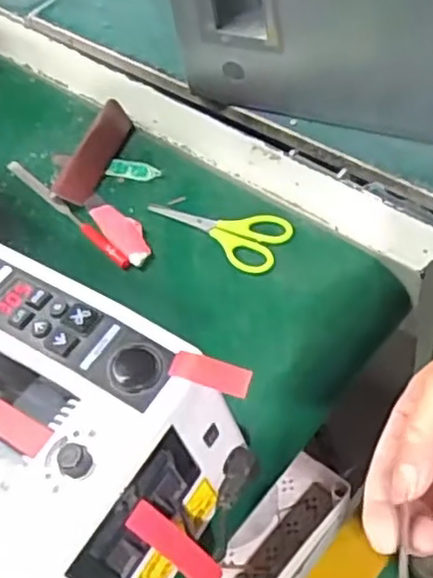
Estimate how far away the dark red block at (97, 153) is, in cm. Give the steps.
Opposite edges: (122, 107), (63, 201)
Real size ~ 10.2 cm
Size in pixels = sqrt((122 - 63)**2 + (201 - 107)**2) = 111 px
Focal length ~ 690 px
Depth = focal length * real size / size in pixels = 690 * 10.2 / 111 = 63.4 cm
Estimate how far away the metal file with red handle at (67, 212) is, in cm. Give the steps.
Opposite edges: (10, 162), (128, 267)
Real size ~ 14.0 cm
Size in pixels = sqrt((128 - 10)**2 + (267 - 162)**2) = 158 px
Depth = focal length * real size / size in pixels = 690 * 14.0 / 158 = 61.1 cm
